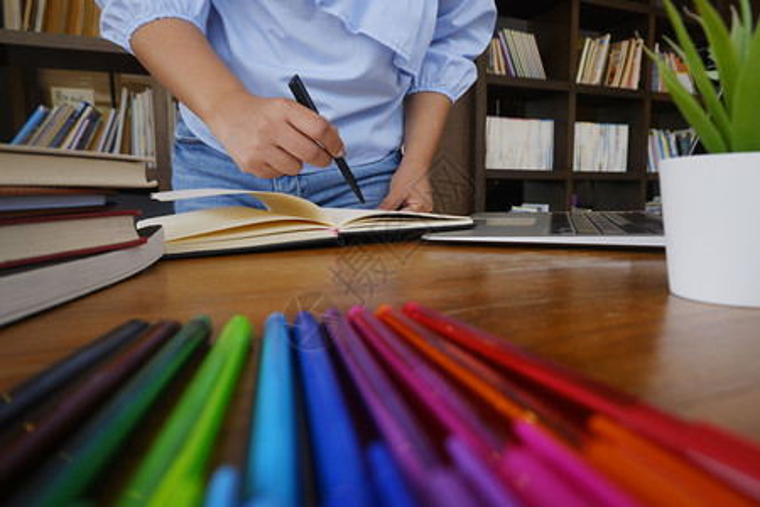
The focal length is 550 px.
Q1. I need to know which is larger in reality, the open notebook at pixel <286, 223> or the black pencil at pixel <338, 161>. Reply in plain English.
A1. The open notebook is larger.

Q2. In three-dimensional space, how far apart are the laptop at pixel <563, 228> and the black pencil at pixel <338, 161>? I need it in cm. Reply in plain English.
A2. Roughly 22.8 centimetres in a straight line.

